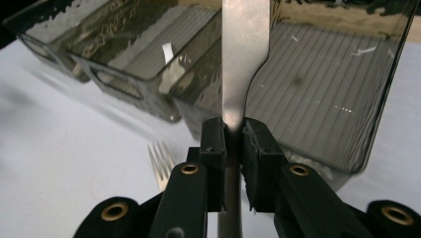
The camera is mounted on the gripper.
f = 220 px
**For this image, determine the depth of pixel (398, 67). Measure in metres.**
0.253 metres

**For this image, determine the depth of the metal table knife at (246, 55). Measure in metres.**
0.094 metres

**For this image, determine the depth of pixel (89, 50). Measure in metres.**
0.326 metres

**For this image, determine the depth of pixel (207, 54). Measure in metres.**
0.216 metres

